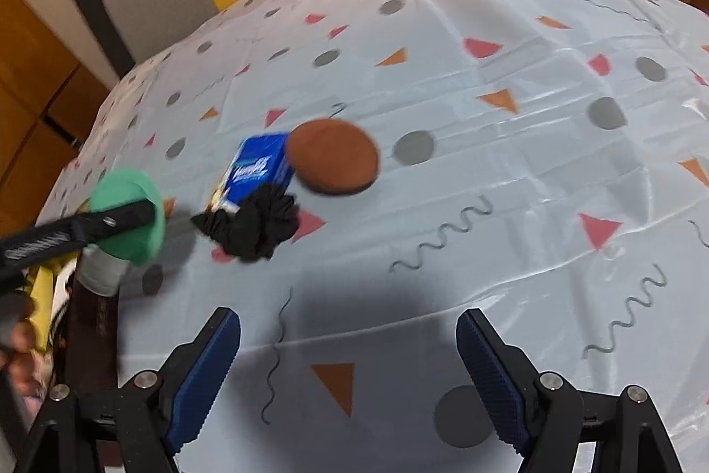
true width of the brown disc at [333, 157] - 6 centimetres.
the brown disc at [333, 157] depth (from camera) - 20 centimetres.
